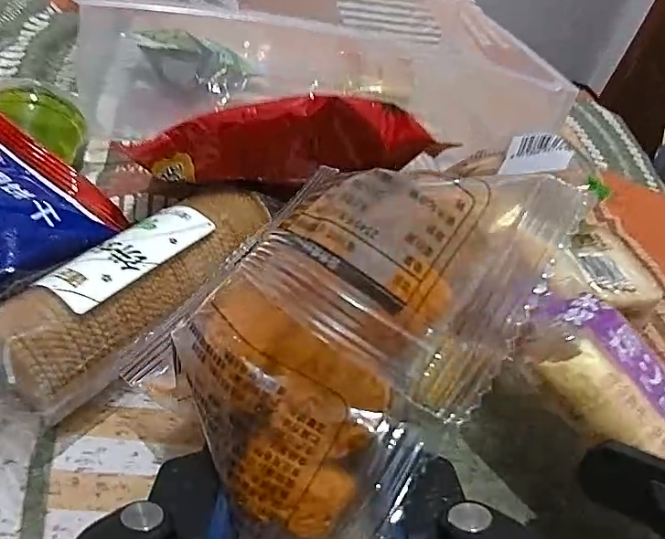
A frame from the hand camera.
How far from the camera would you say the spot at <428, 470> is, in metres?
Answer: 0.089
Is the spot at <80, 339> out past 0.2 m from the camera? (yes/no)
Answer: No.
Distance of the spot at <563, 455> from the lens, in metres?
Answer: 0.138
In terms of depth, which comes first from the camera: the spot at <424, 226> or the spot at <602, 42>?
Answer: spot at <424, 226>
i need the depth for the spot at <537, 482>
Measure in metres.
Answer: 0.150
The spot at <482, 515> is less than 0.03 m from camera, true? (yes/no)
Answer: No.
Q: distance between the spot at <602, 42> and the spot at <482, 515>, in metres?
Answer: 2.520
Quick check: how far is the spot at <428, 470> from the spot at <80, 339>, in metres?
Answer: 0.097
